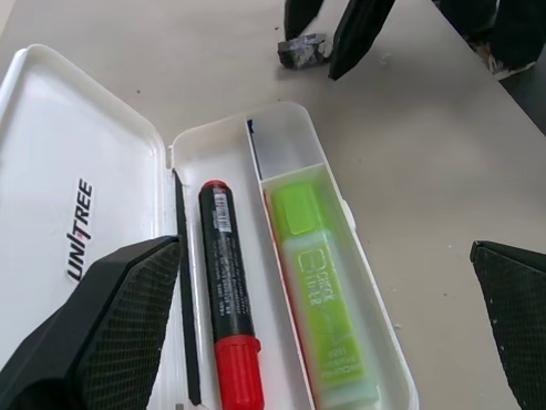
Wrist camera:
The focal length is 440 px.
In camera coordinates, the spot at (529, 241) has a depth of 19.5 cm.
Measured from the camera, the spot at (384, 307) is 17.3 cm away.
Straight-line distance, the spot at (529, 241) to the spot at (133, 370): 18.7 cm.
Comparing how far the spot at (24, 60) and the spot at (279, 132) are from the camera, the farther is the spot at (279, 132).
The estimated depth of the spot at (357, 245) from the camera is 20.0 cm.
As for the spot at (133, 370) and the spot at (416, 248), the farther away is the spot at (416, 248).
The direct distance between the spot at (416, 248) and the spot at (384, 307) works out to 4.5 cm.
